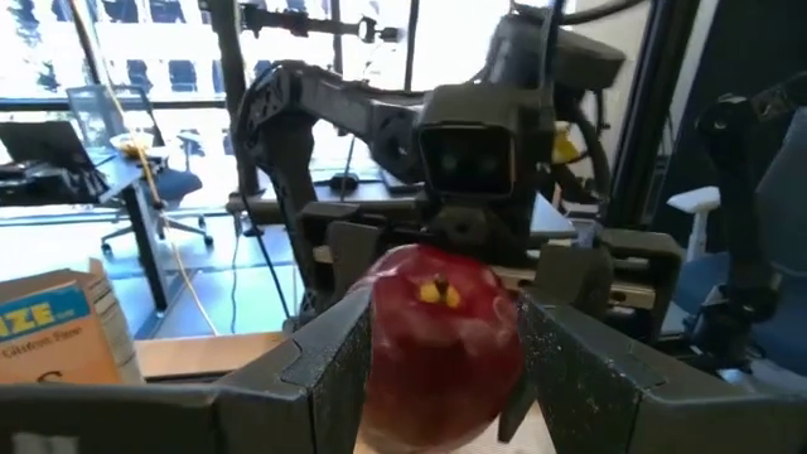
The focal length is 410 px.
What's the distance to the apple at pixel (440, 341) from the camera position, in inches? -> 5.3 inches
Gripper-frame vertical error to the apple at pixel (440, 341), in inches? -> down: 0.9 inches
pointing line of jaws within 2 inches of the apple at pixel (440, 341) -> yes
